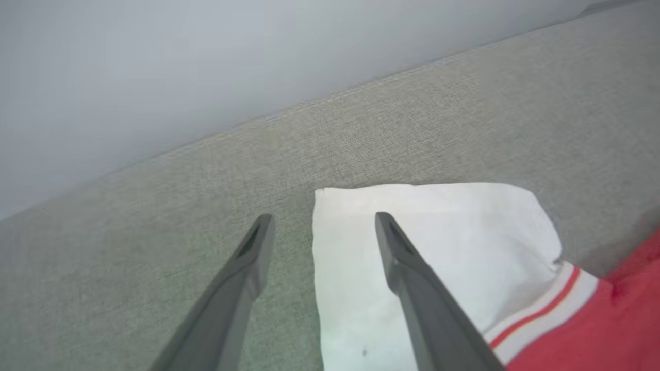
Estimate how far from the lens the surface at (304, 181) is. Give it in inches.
7 in
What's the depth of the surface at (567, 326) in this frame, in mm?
131 mm
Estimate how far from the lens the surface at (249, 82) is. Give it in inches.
11 in
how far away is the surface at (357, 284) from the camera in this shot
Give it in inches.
6 in
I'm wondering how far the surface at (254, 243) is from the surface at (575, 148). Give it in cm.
22 cm
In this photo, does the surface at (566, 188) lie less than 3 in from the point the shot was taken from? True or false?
false
